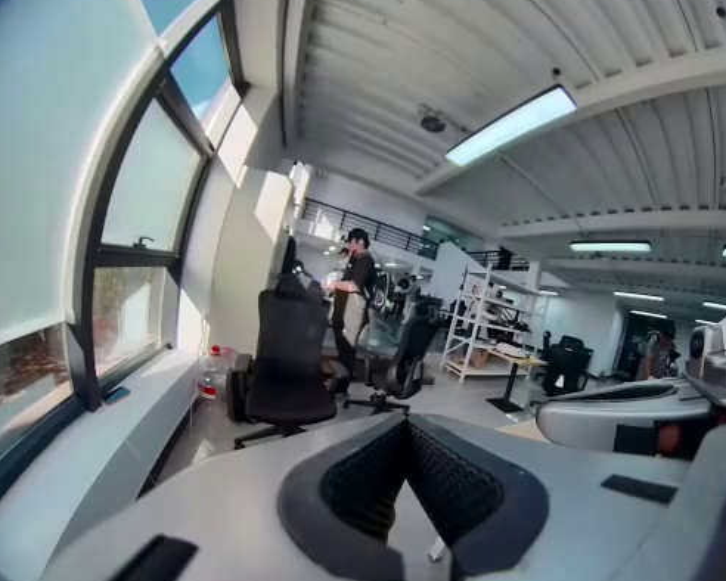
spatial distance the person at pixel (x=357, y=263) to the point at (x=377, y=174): 1.45 metres.
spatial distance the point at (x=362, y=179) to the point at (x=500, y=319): 3.20 metres.
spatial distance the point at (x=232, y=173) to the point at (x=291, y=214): 0.60 metres.
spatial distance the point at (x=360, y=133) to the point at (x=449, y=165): 1.06 metres.
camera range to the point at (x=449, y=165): 2.24 metres.
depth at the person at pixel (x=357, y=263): 2.15 metres.
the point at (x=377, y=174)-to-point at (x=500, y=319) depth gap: 0.62 metres.
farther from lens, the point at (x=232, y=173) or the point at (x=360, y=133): The point at (x=360, y=133).
